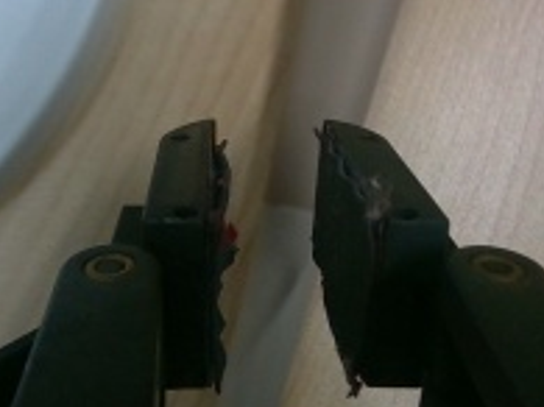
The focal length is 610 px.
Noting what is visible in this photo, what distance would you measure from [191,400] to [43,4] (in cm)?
9.1

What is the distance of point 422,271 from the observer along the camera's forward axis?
69 mm

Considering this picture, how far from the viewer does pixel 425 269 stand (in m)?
0.069

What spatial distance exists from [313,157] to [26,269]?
2.69 inches

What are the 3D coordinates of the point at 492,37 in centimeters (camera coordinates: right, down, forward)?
(4.9, -3.7, 13.8)

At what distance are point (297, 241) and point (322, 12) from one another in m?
0.052

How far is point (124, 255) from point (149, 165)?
0.194ft

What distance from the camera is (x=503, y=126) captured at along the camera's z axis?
0.138 metres

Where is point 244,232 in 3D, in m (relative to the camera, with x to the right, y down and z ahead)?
(-0.007, 0.006, 0.134)

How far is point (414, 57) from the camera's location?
0.136 metres

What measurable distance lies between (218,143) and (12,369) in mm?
73

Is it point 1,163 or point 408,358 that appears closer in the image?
point 408,358

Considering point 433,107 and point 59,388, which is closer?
point 59,388

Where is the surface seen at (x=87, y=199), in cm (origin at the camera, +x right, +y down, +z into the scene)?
(-4.1, -0.1, 13.2)

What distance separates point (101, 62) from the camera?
0.132 metres

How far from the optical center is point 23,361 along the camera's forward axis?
0.235 feet

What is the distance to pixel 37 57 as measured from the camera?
12.1 centimetres

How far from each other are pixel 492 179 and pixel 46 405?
110 mm

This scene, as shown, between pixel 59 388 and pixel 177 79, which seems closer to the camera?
pixel 59 388

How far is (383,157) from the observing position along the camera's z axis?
0.085 m

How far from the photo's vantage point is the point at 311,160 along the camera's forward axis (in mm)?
135
